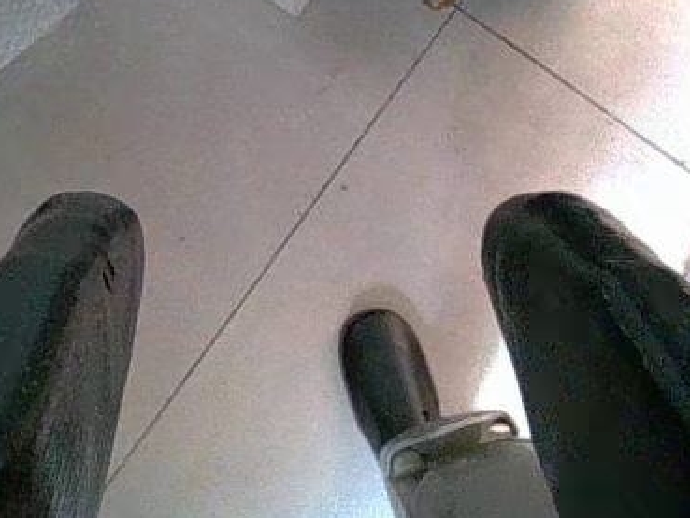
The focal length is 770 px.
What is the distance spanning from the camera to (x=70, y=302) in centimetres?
7.0

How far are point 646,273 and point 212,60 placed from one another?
1.979 feet

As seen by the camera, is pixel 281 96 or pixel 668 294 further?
pixel 281 96

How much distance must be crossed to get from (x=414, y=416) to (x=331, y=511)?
0.124m

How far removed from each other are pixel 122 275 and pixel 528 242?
0.164 feet

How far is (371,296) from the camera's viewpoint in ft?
2.168

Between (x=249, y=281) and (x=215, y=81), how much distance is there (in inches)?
6.89

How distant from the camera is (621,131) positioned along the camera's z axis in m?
0.664

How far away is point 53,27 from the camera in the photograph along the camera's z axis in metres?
0.625

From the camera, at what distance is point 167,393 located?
2.151ft

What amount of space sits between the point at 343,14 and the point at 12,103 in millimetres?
299

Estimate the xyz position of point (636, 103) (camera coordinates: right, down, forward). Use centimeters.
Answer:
(24.6, -13.3, 66.3)

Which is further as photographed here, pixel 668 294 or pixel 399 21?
pixel 399 21

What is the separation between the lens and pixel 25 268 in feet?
0.242

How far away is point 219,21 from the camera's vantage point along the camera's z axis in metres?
0.636

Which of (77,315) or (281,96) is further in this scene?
(281,96)

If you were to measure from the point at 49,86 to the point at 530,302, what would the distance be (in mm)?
622

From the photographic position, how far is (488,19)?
65.2 centimetres

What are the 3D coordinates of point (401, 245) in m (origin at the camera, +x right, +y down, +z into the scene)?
(0.046, -0.012, 0.660)

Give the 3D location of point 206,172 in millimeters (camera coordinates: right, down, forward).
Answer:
(-120, -75, 646)

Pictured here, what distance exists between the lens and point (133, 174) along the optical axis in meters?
0.643
